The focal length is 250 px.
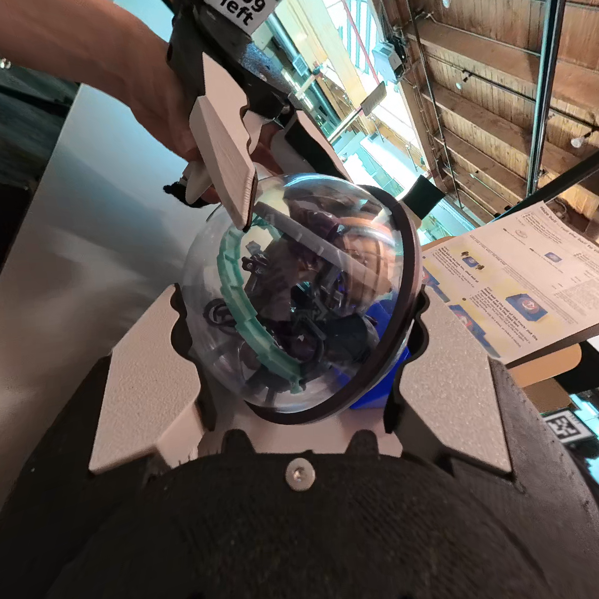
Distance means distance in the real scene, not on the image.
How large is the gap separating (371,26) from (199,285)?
6952mm

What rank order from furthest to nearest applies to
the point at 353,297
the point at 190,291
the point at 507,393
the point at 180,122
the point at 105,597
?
the point at 180,122, the point at 190,291, the point at 353,297, the point at 507,393, the point at 105,597

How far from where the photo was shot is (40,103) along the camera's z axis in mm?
1137

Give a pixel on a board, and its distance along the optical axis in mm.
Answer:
(505,291), 501 mm

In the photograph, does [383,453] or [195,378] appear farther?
[383,453]

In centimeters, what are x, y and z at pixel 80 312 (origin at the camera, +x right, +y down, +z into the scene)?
(-12.9, 0.8, 14.8)

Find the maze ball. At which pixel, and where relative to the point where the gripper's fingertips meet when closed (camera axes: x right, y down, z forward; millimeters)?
(291,298), offset (-4, 14, -31)

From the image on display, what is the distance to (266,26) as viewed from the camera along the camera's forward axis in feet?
15.40

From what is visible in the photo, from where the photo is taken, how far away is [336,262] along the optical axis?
0.11 metres

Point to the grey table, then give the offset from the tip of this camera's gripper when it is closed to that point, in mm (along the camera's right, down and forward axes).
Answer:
(97, 259), offset (-142, -14, 24)

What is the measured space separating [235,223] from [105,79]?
7.05 inches

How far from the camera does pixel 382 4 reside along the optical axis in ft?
13.45

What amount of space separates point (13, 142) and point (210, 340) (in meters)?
1.58

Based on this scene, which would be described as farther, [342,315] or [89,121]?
[89,121]

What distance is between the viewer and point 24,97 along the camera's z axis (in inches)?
42.89

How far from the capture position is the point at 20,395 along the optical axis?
110 millimetres

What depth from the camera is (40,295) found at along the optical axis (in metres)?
0.14

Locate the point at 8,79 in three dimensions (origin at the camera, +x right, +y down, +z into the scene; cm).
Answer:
(-137.3, -103.8, 118.5)

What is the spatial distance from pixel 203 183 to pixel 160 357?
102 millimetres

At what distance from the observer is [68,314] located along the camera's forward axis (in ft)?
0.47
